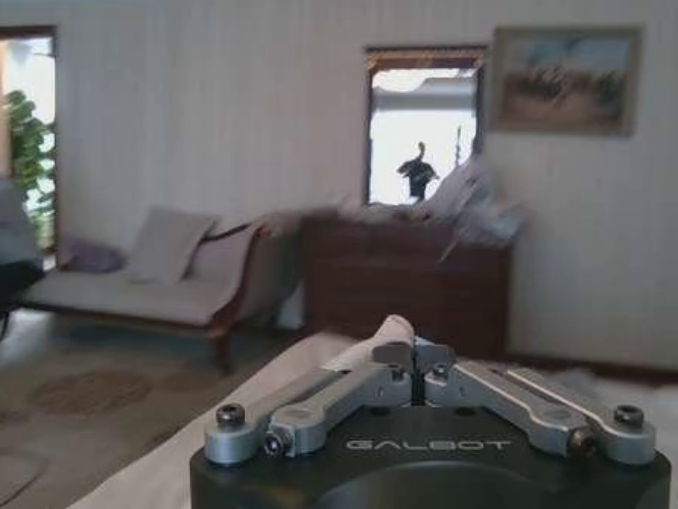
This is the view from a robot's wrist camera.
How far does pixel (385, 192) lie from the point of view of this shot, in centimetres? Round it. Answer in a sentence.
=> The estimated depth of pixel (385, 192) from the camera is 362 centimetres.
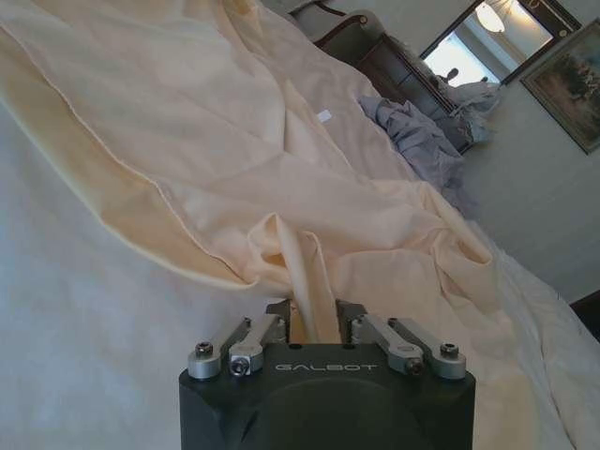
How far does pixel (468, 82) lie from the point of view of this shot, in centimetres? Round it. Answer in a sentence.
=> The estimated depth of pixel (468, 82) from the camera is 289 centimetres.
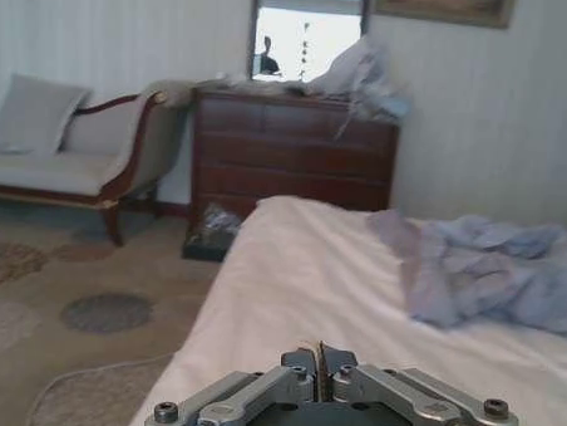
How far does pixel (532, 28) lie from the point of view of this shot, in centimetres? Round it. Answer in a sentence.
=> The estimated depth of pixel (532, 28) from the camera is 297 centimetres.
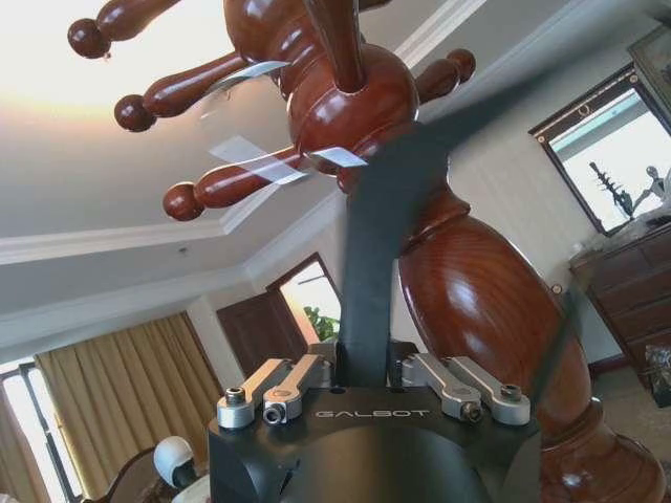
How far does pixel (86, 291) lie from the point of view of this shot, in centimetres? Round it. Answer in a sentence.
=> The estimated depth of pixel (86, 291) from the camera is 336 centimetres.
